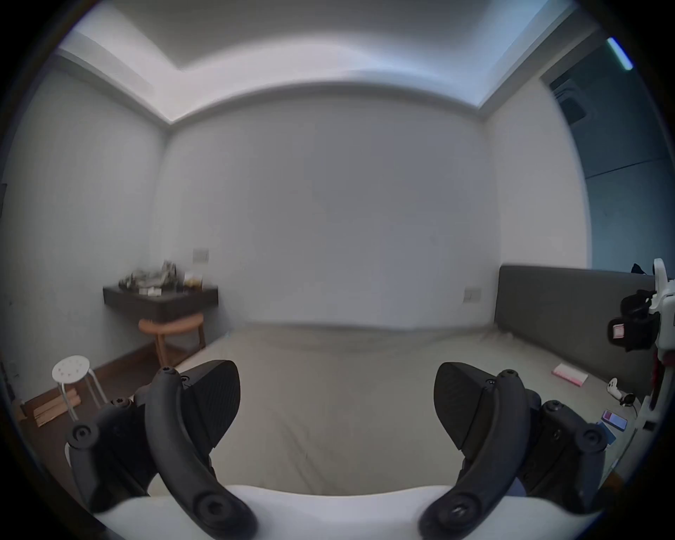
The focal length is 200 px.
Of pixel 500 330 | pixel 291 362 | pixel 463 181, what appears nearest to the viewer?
pixel 291 362

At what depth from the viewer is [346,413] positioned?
563mm

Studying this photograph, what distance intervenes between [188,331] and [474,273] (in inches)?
78.64

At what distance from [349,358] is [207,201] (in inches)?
62.14

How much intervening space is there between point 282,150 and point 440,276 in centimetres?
152.5

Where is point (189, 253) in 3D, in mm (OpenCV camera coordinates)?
(-1261, -147, 1394)

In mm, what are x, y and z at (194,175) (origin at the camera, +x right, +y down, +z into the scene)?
(-1274, -845, 1345)

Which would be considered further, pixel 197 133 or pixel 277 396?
pixel 197 133

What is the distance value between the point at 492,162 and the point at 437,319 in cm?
146.6

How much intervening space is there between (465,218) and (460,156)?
0.539m

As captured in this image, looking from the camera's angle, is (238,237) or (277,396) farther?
(238,237)

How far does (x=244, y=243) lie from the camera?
1376 mm

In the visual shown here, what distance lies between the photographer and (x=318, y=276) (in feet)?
4.522

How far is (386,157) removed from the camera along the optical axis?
1309mm

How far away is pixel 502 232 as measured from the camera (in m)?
1.252

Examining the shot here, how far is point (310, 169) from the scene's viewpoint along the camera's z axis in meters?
1.328

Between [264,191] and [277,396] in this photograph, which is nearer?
[277,396]

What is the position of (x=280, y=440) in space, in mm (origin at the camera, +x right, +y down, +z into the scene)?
(-165, 484, 418)

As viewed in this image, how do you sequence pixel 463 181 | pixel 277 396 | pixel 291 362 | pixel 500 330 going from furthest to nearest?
pixel 463 181, pixel 500 330, pixel 291 362, pixel 277 396

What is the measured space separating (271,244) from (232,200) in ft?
1.632

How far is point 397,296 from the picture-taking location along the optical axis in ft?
4.510

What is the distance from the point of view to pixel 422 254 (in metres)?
1.354

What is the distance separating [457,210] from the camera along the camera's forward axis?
4.339ft
